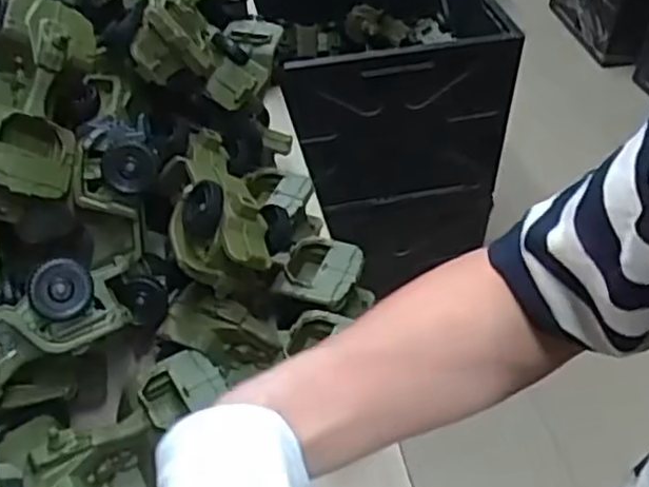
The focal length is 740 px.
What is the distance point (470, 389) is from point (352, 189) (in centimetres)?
90.9

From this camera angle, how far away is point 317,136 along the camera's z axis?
1178 mm

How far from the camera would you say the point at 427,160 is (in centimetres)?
127.0

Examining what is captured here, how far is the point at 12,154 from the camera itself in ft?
1.830

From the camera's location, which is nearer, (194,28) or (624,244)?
(624,244)

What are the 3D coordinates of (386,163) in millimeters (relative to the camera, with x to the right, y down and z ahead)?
(102, -133, 1237)

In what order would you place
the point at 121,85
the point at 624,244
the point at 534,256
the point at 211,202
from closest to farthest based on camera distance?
the point at 624,244 → the point at 534,256 → the point at 211,202 → the point at 121,85

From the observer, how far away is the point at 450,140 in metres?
1.268

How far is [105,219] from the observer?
1.999ft

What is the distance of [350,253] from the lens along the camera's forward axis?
2.185ft

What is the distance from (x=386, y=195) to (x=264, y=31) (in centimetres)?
44.3

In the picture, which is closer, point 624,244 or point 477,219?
point 624,244

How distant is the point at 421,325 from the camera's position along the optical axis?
35.9 centimetres

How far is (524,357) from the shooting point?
14.86 inches

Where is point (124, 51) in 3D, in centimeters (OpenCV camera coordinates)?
(-18.3, -17.6, 67.3)

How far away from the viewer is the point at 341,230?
133.6cm

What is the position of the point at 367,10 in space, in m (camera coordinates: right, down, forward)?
(0.083, -0.457, 1.444)

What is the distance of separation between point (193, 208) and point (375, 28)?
984mm

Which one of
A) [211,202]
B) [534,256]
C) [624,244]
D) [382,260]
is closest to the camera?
[624,244]

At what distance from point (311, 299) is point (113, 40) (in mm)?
298

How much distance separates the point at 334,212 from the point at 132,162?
743mm

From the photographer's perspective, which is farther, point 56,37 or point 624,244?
point 56,37

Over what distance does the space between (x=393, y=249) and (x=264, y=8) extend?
0.507 metres
